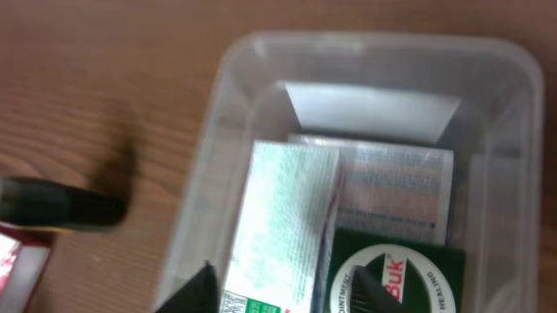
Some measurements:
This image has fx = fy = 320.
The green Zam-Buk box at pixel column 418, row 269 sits 0.15 metres from the camera.
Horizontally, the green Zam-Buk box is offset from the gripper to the right.
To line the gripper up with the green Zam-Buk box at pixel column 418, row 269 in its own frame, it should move 0.06 metres right and 0.03 metres down.
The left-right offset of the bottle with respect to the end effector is 0.16 metres left.
